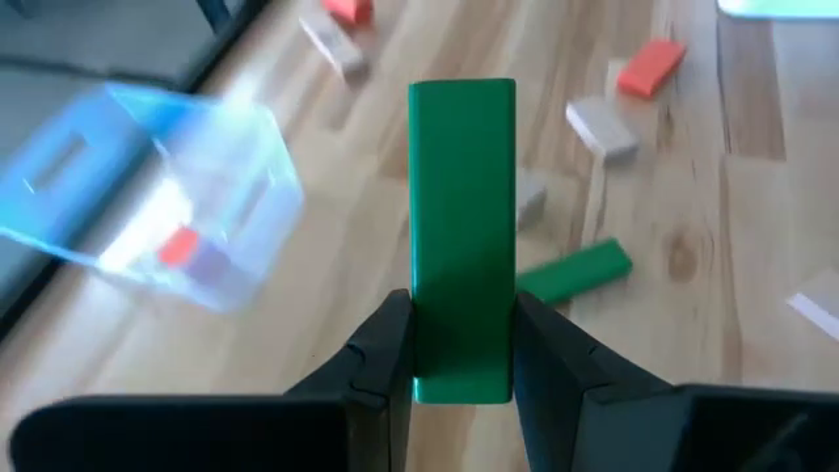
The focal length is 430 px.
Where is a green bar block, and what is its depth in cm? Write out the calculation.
Pixel: (462, 110)
Opposite edges: (462, 80), (462, 403)
Span in pixels = 403 - 80 = 323 px
Physical span ≈ 7.4 cm
Distance from the camera = focal length · physical span / span in pixels = 430 · 7.4 / 323 = 9.9 cm
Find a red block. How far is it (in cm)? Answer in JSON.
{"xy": [643, 78], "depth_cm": 36.1}
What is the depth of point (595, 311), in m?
0.277
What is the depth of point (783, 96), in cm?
34.4
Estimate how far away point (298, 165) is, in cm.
38.4
